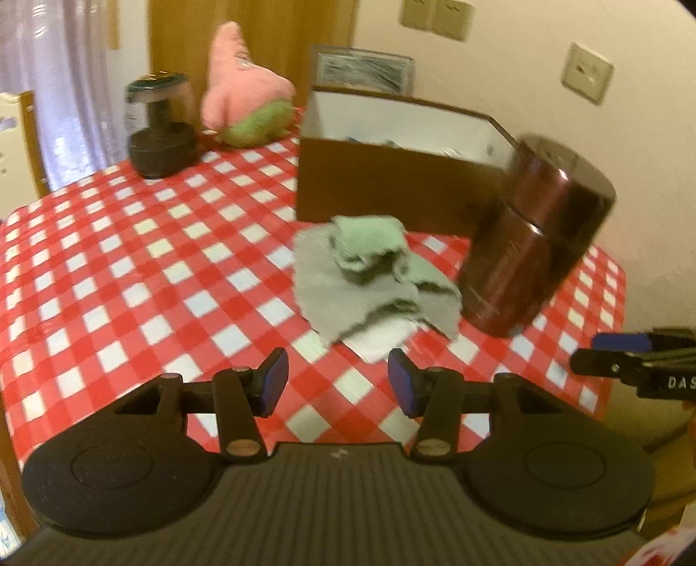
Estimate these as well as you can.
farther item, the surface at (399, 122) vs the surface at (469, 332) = The surface at (399, 122)
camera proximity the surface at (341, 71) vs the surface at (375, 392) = The surface at (375, 392)
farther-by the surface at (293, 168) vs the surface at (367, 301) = 22.1 centimeters
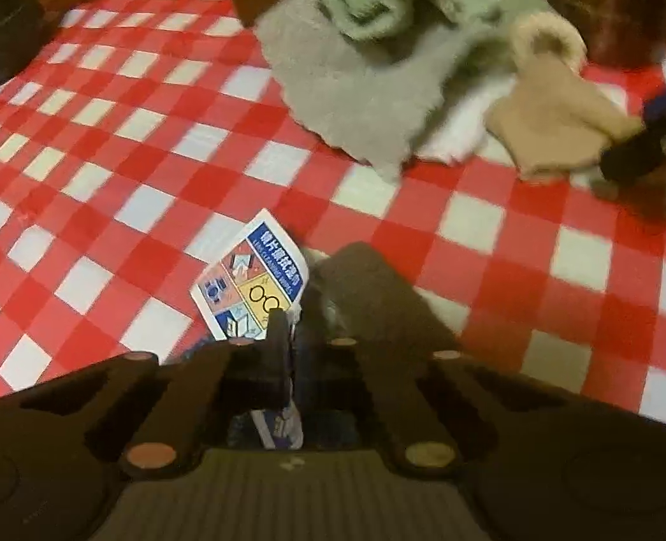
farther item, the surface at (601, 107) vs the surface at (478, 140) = The surface at (478, 140)
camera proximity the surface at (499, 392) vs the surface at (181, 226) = The surface at (499, 392)
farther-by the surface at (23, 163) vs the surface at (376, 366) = 19.2 centimeters
